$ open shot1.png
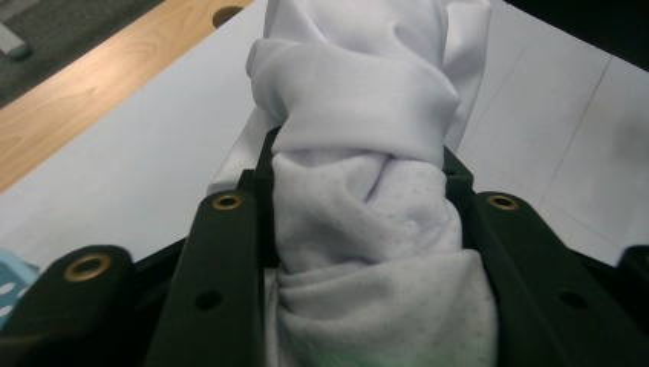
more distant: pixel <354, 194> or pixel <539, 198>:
pixel <539, 198>
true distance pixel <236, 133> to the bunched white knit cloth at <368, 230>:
11 inches
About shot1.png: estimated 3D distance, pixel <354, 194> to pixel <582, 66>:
19 inches
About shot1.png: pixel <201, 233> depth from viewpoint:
3 inches
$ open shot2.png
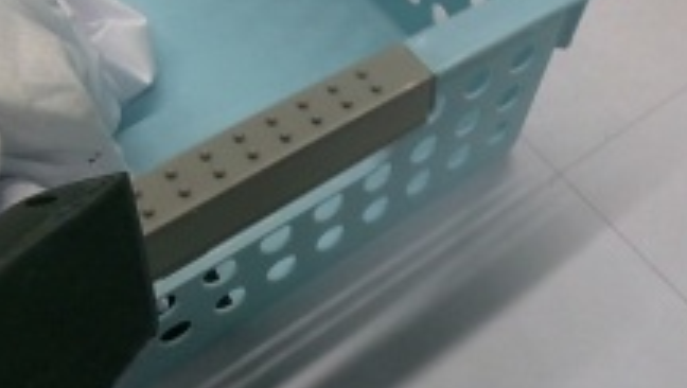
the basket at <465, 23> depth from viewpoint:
5 inches
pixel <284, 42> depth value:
10 inches
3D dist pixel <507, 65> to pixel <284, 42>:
4 inches
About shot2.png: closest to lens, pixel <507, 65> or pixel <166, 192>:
pixel <166, 192>
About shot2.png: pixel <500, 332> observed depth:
7 inches
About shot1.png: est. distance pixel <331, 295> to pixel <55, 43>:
61 inches
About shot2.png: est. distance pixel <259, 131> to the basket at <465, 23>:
2 inches
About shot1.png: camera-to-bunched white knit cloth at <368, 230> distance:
3 inches
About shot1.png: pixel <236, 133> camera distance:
13 inches
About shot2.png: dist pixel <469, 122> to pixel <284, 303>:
3 inches
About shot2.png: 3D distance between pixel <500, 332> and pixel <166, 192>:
4 inches
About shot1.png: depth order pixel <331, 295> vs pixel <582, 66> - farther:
pixel <582, 66>
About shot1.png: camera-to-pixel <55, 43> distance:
46 inches
